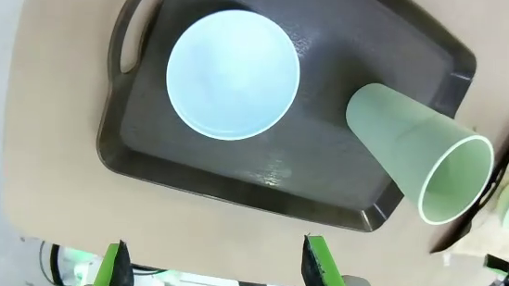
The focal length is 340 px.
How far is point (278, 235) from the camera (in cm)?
45.7
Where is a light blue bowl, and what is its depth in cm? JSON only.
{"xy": [234, 62], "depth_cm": 31.6}
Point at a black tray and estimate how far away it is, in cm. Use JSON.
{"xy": [357, 32], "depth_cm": 33.2}
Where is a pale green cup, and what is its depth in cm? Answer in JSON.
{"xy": [438, 161], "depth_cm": 22.4}
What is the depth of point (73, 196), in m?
0.37
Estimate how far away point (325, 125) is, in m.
0.38
